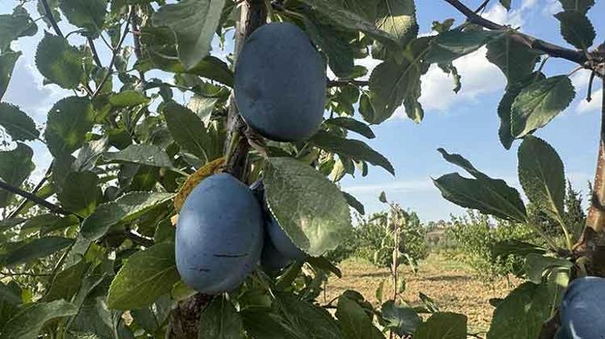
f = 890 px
**What's the range from the camera to the thin twig located at column 115, row 55? Reply in plain English.**
It's about 66.8 cm away.

**What's the range from the camera to the green leaf located at column 306, row 205? Reply in plain English.**
It's about 37.2 cm away.

**What's the range from the camera to point column 299, row 117? Reply in plain English.**
It's about 40.8 cm away.

**What's the range from the camera to the plum located at column 218, row 235? Reply in plain English.**
It's about 39.5 cm away.

**What's the range from the camera to point column 549, row 200? Reply in plain English.**
It's about 51.8 cm away.

**What's the range from the camera to point column 406, row 7? Reply in plain English.**
It's about 48.6 cm away.

**How far does the plum located at column 218, row 235 sit from the green leaf located at column 306, row 205? Reply in plain English.**
About 4.8 cm.

**Estimate depth: point column 166, row 270. Reply in plain English.**
44.0 cm, roughly.

